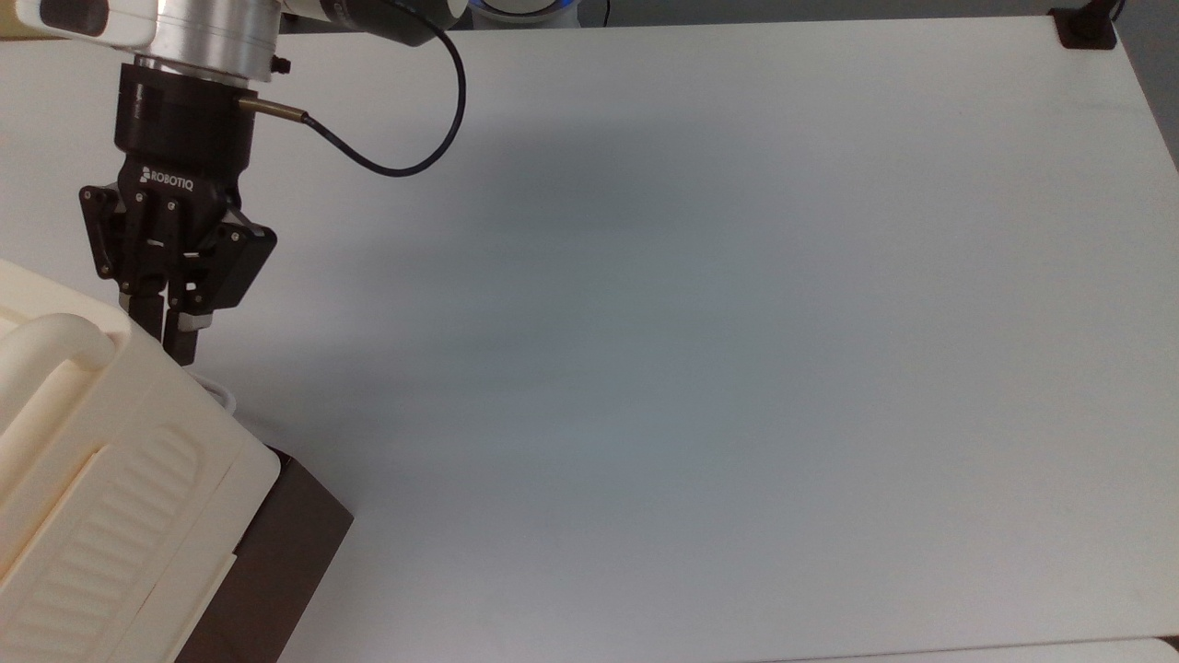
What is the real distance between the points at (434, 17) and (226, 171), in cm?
17.0
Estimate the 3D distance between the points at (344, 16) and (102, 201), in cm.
19.5
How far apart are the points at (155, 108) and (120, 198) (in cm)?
8.6
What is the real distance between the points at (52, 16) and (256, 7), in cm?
10.1
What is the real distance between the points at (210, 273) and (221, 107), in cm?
9.6
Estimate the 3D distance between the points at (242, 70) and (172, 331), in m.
0.163
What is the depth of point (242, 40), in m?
0.467
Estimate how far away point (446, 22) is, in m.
0.558
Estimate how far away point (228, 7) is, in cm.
45.6
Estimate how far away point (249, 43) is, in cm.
47.1
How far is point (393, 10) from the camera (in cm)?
52.8
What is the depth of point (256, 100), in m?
0.501
